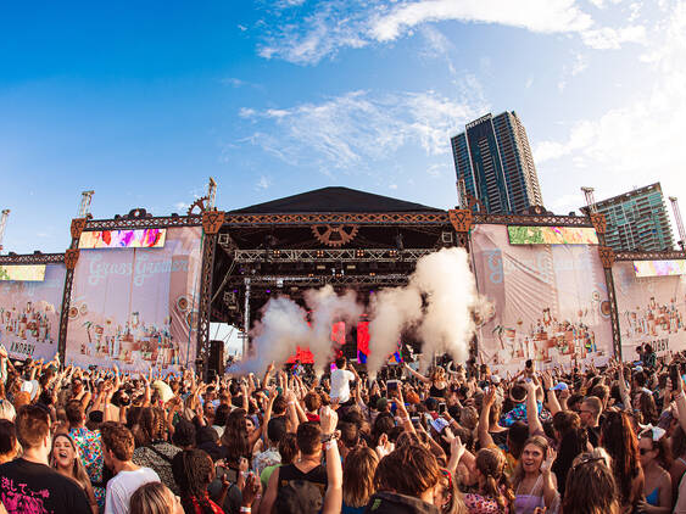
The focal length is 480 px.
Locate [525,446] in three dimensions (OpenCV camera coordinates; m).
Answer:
(1.18, 1.23, 3.10)

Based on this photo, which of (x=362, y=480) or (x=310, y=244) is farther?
(x=310, y=244)

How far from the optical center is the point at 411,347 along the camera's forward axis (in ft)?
76.1

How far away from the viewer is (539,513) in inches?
98.3

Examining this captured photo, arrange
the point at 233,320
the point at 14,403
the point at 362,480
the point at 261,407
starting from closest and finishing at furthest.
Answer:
the point at 362,480 < the point at 14,403 < the point at 261,407 < the point at 233,320

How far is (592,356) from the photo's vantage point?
18743 millimetres

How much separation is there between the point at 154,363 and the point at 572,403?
16079 millimetres

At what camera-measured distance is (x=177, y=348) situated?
706 inches

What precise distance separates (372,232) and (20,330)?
50.0 feet

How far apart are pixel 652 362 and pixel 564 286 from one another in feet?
27.6

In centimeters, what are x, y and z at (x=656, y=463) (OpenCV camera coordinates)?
(203, 134, 311)

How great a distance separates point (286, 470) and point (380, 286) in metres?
19.8

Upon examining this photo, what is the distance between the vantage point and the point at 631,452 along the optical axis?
280 cm

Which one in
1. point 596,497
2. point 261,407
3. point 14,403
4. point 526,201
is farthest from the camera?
point 526,201

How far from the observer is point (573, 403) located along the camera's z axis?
536 cm

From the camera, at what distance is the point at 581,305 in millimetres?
19226

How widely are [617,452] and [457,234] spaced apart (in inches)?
643

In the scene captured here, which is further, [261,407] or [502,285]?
[502,285]

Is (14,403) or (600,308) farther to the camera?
(600,308)

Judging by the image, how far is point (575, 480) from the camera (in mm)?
2179

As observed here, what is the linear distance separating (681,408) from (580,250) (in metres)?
18.2

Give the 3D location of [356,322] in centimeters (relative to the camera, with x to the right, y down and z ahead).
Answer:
(67, 332, 2421)

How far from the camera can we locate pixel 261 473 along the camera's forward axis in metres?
3.48
